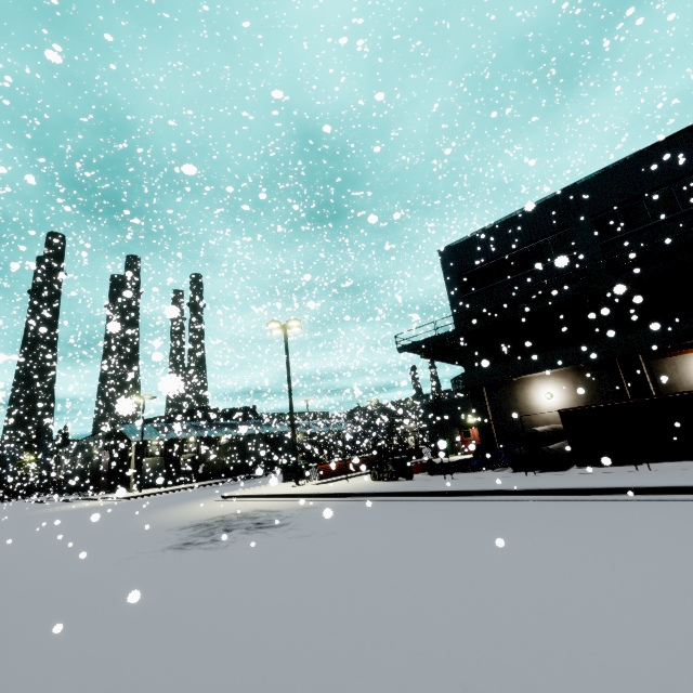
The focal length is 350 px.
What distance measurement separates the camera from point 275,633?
416 cm

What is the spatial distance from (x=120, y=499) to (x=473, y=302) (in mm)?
34270

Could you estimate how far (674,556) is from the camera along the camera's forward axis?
4.92 metres

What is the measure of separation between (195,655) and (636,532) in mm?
7142

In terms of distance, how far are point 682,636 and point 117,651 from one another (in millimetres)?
6084

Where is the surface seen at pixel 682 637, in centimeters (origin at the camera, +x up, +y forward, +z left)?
(-265, 316, -307)

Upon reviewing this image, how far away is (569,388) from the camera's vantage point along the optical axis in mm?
19344

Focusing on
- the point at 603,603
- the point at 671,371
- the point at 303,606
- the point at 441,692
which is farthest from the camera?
the point at 671,371

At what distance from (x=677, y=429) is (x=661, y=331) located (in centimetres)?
828

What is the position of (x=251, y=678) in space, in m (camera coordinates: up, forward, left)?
(-3.22, 3.36, 0.92)

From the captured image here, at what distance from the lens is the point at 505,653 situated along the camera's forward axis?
3260mm

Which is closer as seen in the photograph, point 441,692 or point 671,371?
point 441,692

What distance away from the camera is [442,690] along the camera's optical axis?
9.50ft

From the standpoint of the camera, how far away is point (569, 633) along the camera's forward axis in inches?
135

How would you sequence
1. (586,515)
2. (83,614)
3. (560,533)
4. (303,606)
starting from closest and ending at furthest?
(303,606) → (83,614) → (560,533) → (586,515)

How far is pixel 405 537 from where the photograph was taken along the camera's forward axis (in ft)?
25.0

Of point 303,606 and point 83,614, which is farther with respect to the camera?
point 83,614

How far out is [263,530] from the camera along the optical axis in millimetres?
10367

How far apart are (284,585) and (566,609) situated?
160 inches

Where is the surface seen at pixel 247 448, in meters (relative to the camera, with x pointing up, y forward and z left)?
(-11.32, 38.34, 10.96)

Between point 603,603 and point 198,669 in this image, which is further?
point 603,603

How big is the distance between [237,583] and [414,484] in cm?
946

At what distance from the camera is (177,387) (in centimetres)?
237
